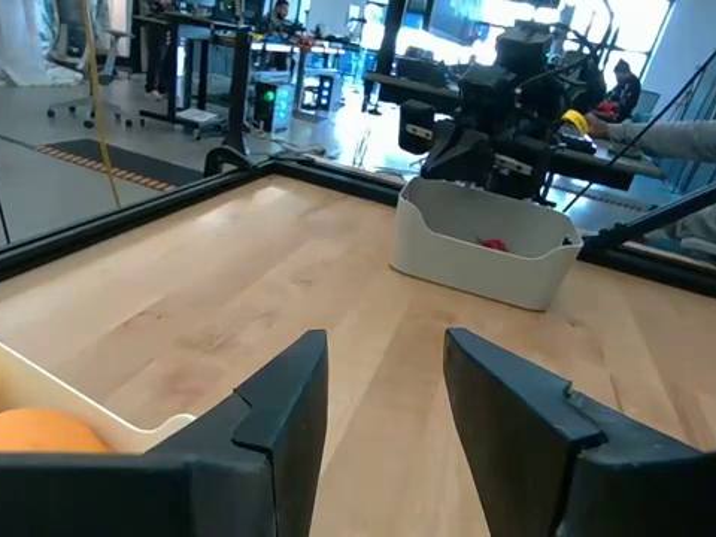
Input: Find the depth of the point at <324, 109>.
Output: 16.8 ft
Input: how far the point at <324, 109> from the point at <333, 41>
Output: 2.3 ft
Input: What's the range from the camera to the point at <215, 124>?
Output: 14.5 ft
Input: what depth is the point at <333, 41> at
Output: 15.5 ft
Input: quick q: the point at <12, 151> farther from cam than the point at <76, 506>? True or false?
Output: true
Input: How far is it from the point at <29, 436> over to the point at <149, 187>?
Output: 10.3 ft
